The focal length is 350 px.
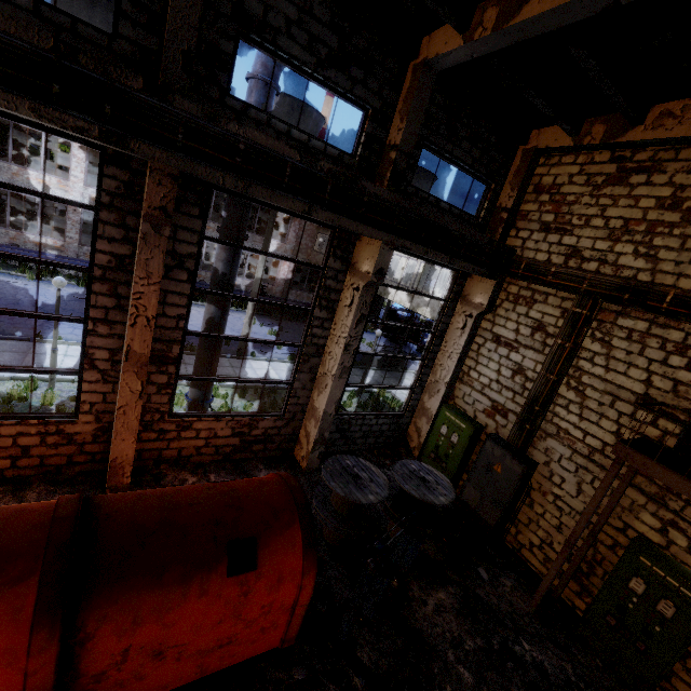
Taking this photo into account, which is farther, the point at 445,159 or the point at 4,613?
the point at 445,159

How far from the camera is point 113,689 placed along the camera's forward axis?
4.05m

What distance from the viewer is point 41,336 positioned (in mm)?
13047

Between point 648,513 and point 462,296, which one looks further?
point 462,296

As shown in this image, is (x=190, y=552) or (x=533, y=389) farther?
(x=533, y=389)

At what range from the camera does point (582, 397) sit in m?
8.25

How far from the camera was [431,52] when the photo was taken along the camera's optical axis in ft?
22.8

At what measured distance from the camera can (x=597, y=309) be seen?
8117mm

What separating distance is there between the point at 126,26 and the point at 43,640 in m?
7.97

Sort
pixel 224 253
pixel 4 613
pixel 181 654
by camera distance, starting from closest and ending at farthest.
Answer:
pixel 4 613, pixel 181 654, pixel 224 253

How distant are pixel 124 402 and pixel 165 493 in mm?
2440

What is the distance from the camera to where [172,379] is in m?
7.57

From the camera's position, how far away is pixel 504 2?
18.4ft

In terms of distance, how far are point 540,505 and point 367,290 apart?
6984 mm

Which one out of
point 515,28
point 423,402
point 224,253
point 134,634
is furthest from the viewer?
point 423,402

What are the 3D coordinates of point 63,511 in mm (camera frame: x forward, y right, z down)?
(4164, -3403, 1997)

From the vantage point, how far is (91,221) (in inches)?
1142

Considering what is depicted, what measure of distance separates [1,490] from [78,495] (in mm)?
3501

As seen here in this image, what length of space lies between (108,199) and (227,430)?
18.2 ft

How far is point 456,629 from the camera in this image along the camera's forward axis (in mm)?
6586

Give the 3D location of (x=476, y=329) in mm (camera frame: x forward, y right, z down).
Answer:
(10773, 4091, -488)

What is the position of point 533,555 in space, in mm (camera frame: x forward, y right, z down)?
(8789, 4793, 5342)

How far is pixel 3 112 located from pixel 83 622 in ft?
22.2
